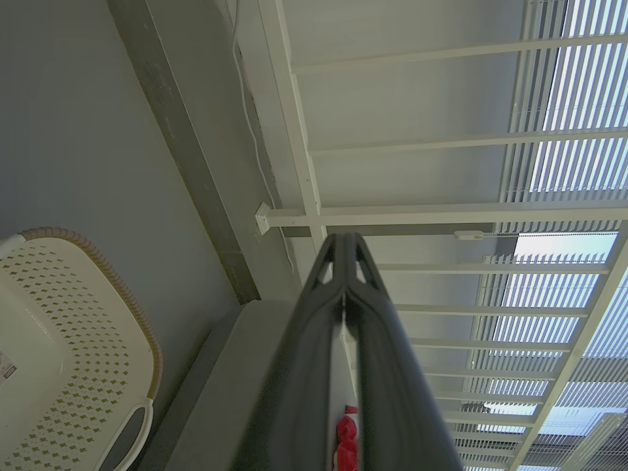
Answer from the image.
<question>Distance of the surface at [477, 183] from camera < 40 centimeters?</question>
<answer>No</answer>
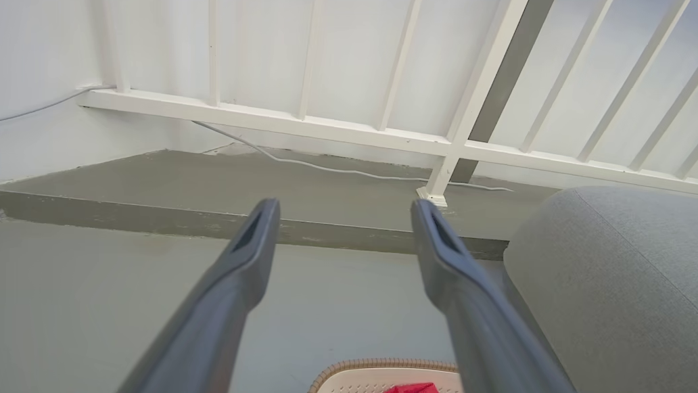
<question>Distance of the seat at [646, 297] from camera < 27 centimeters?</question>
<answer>No</answer>
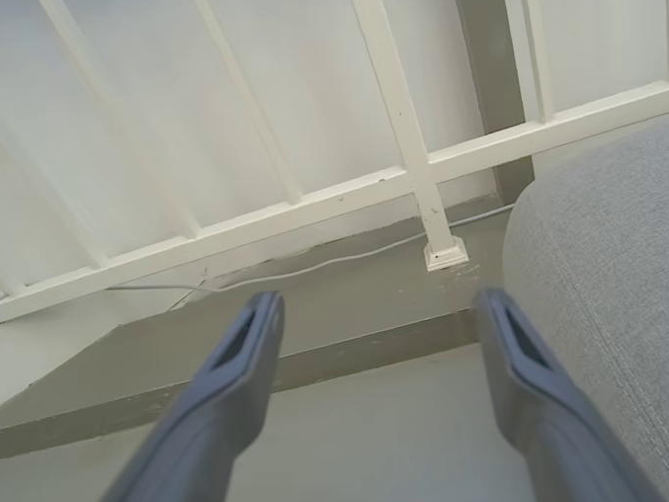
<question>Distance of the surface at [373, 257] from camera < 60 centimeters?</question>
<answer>No</answer>
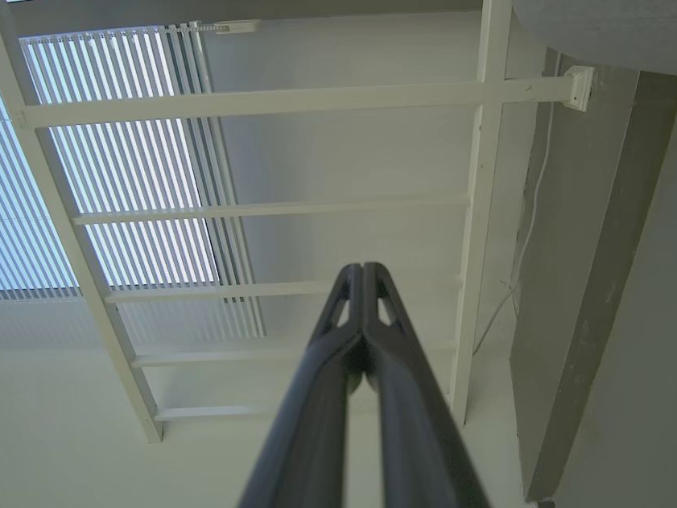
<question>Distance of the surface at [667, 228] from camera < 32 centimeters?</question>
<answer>No</answer>
